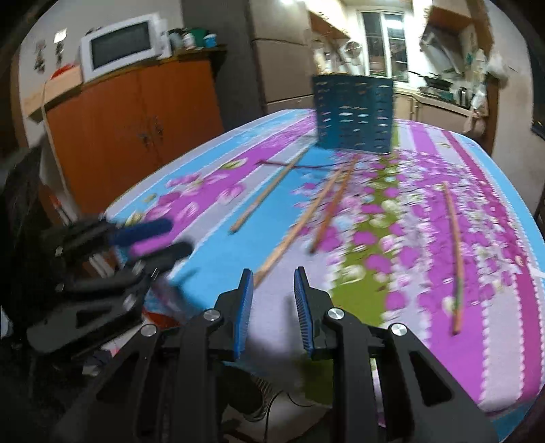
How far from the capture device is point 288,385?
10.4 centimetres

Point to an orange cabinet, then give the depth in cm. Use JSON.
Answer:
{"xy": [136, 126], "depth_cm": 65.0}

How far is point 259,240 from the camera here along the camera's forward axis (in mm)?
199

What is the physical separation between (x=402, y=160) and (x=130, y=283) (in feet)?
1.31

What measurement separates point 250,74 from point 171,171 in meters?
0.78

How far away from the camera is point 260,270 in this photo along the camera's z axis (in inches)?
6.66

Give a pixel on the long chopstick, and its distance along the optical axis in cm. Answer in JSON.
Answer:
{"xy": [296, 231], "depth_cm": 19.8}

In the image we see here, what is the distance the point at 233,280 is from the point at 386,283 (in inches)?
4.86

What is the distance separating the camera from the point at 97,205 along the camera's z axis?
1.985 ft

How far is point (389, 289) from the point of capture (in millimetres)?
136

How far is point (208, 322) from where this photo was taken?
0.07 metres

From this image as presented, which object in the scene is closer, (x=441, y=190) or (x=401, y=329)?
(x=401, y=329)

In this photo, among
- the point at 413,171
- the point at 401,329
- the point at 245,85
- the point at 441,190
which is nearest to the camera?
the point at 401,329

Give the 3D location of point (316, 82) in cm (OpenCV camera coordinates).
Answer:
(7.3, -24.4, 29.3)

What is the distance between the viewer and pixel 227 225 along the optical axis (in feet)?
0.74

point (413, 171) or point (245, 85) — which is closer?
point (413, 171)

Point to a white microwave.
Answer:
(122, 46)

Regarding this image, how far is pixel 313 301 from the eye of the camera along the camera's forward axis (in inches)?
3.64

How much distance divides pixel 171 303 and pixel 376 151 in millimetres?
377

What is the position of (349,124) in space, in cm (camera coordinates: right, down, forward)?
(13.0, -17.2, 31.3)
